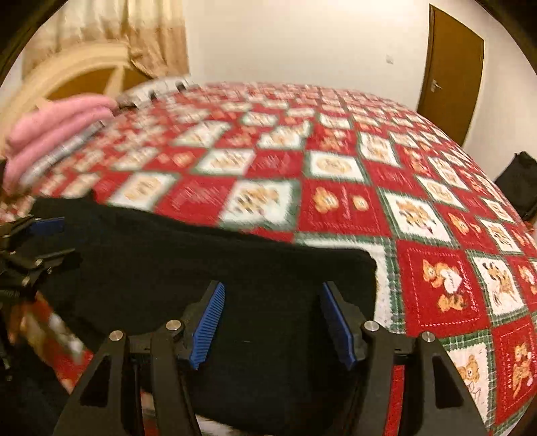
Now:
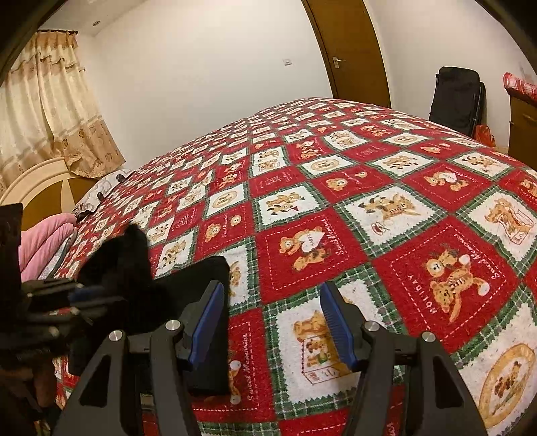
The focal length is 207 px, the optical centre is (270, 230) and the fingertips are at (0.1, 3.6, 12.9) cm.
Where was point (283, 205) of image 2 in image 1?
[415, 217]
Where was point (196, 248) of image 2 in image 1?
[301, 211]
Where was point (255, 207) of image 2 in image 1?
[382, 199]
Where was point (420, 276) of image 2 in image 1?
[511, 357]
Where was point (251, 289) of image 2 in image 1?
[395, 313]
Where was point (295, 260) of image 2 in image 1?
[440, 297]
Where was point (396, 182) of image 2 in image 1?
[501, 256]
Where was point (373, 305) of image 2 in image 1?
[487, 369]
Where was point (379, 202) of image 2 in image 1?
[496, 271]
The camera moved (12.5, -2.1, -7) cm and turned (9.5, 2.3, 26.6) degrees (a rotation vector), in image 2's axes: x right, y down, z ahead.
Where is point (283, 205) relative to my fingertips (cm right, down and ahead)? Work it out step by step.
In image 1: (415, 217)
Lens distortion: too large to triangulate
Depth by eye ≈ 27.6 cm
Right of the camera = (x - centre x) · depth / focal length = (283 - 270) · 27.6 / 207 = 1.7 cm
Down from the camera = (y - centre y) · depth / focal length = (205 - 230) · 27.6 / 207 = -3.3 cm
From the fingertips = (right, down, depth) - fingertips = (1.7, -3.3, 27.6) - (0.1, 3.6, 12.9) = (1.6, -6.9, 14.7) cm
If I closed now, would that point be between the fingertips? no
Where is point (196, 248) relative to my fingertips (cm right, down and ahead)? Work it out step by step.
In image 1: (301, 211)
Lens distortion: small
With the camera's turn undone = (301, 211) rotated by (-9.5, -2.3, -26.6) degrees = (289, 234)
Parallax in x = 289 - 196 = 93 px
Pixels from centre = 289 - 270 = 19 px
Depth = (focal length · move right - pixels from centre · move ahead) / parallax = (207 · 12.5 - 19 · (-7)) / 93 = (2587.5 - (-133)) / 93 = 2720.5 / 93 = 29.3 cm
Right of the camera ≈ -11.0 cm
Down from the camera ≈ 2.6 cm
From the fingertips = (right, down, depth) - fingertips = (-11.0, 2.6, 29.3) - (0.1, 3.6, 12.9) = (-11.1, -1.0, 16.4) cm
If I closed now, would that point be between the fingertips? no
